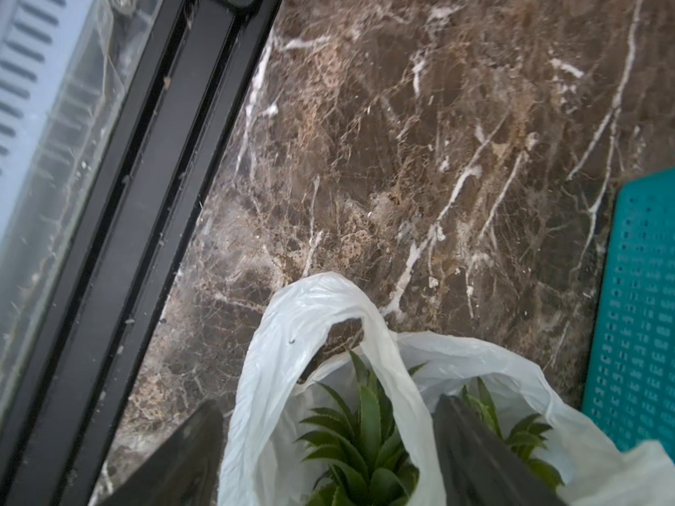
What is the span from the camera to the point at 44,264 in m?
0.168

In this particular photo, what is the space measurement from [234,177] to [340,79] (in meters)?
0.104

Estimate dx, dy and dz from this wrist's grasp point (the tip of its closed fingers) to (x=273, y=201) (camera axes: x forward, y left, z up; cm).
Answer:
(11.0, 4.5, 8.5)

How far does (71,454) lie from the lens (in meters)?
0.186

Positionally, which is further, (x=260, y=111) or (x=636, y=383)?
(x=636, y=383)

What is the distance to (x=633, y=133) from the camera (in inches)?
11.56

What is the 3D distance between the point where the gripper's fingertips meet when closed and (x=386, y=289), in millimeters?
149

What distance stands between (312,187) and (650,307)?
0.313 meters

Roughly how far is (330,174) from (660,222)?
0.293 m

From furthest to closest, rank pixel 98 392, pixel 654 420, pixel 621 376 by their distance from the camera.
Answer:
pixel 621 376
pixel 654 420
pixel 98 392

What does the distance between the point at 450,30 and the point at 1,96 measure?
0.993 feet

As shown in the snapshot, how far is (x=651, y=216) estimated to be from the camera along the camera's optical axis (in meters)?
0.262

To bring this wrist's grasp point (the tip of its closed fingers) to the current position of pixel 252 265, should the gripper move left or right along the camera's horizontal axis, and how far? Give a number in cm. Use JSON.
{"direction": "left", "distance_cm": 6.1}

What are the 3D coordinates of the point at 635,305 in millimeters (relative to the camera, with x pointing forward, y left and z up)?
(268, -276, -45)

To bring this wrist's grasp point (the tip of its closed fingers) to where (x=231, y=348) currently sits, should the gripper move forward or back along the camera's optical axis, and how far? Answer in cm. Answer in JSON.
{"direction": "forward", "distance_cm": 11.2}

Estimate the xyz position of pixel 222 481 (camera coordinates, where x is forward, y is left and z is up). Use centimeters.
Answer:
(15.6, 6.4, -11.8)

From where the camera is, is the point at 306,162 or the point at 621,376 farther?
the point at 621,376

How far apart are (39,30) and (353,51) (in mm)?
191

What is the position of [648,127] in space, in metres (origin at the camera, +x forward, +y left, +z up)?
(0.299, -0.322, 0.121)

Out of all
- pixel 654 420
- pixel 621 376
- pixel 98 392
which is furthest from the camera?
pixel 621 376

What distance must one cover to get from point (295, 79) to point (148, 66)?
0.093 meters

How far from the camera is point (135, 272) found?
0.185 m

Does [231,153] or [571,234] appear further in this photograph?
[571,234]

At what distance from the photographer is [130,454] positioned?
0.196 meters

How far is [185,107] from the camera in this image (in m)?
0.183

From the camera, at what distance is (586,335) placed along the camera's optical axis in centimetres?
30.7

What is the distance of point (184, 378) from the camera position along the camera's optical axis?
0.658ft
